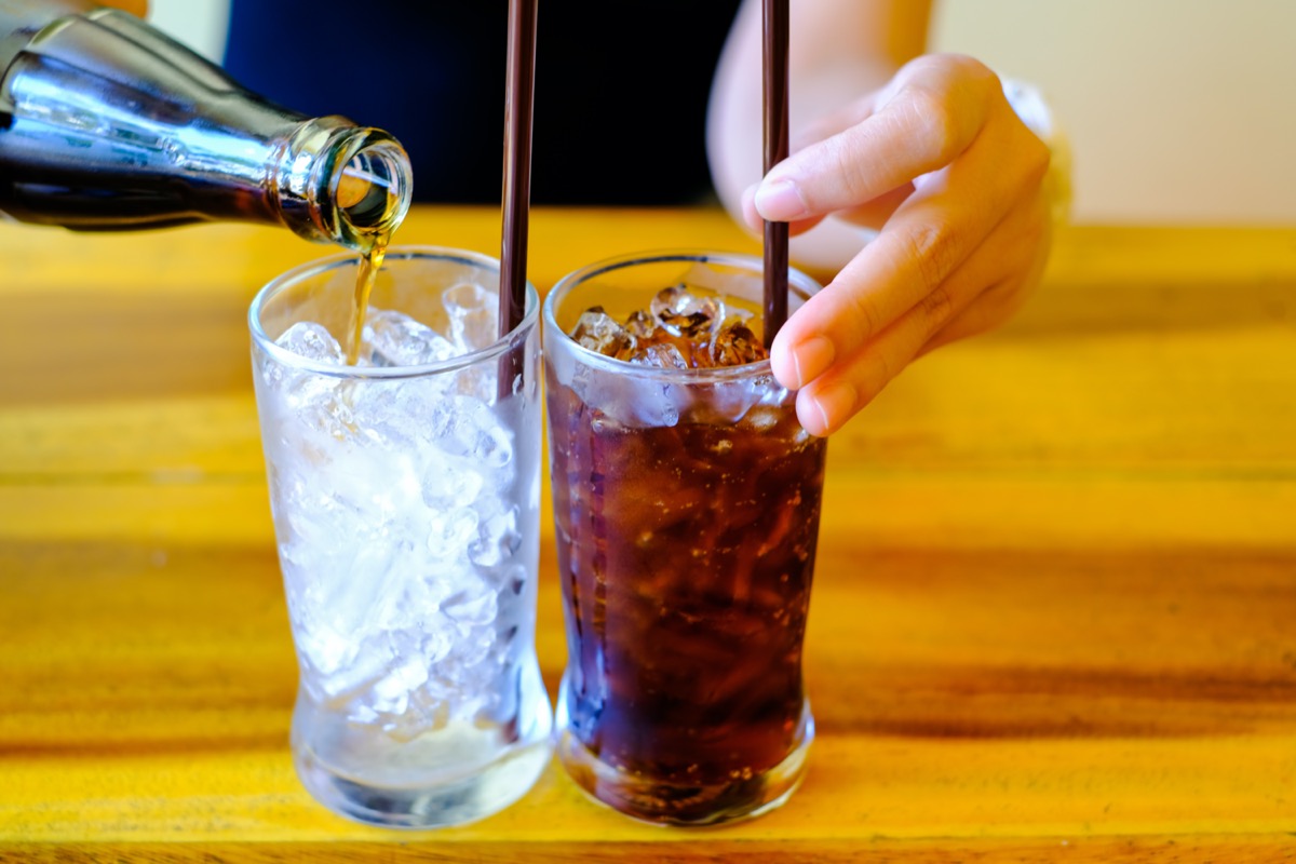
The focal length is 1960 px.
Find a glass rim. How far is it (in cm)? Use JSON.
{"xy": [385, 372], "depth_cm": 46.7}
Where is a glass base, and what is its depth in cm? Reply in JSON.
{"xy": [422, 766], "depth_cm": 51.3}
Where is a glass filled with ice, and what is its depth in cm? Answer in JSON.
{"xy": [404, 534], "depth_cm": 48.9}
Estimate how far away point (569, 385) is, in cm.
48.8
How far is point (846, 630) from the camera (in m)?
0.577
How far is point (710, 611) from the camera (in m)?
0.497
